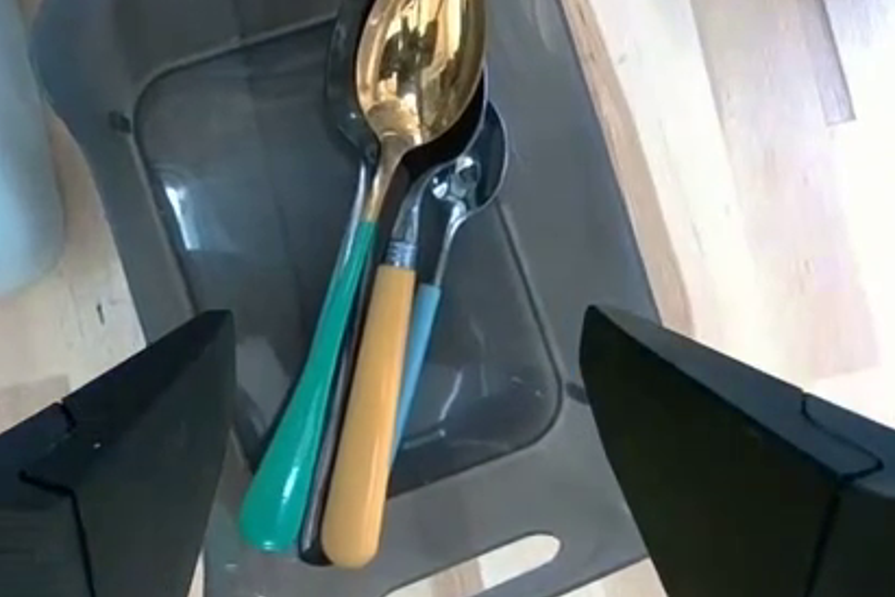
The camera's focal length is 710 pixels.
How far forward, along the gripper's axis, is the grey tray at (512,351) from the tips of the jaws? In cm, please.

Along the tool axis, the grey tray at (512,351) sits beyond the tool tip by 13.8 centimetres.

Operator question: how far should I jog the arm left/right and up/down to center on the grey tray at (512,351)? In cm, please.

The planar move that aligns the end effector with the grey tray at (512,351) is 4.8 centimetres to the right and 8.1 centimetres down.

How far past the fingertips, in the pointing direction, is the gold spoon at (421,53)? In cm, please.

Counting only the direction the gripper points, the gold spoon at (421,53) is ahead of the jaw tips by 13.4 centimetres.

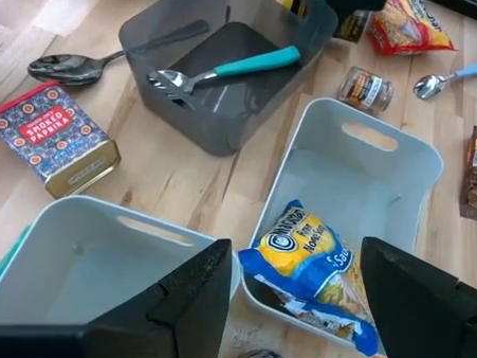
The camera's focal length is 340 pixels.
How far forward, along the gripper's axis, is the teal-handled fork at (233,68) from the tips of the jaws? In cm, please.

Along the tool axis, the teal-handled fork at (233,68) sits beyond the tool tip by 31.3 centimetres.

Operator question: how far should I jog the arm left/right and up/down to center on the teal-handled fork at (233,68)? In cm, please.

The planar move that aligns the end effector with the teal-handled fork at (233,68) is 5.0 centimetres to the left and 5.5 centimetres up.

How far past the fingertips, in the pointing direction, is the paprika tin at (51,133)? In cm, please.

Counting only the direction the gripper points, the paprika tin at (51,133) is ahead of the jaw tips by 18.3 centimetres.

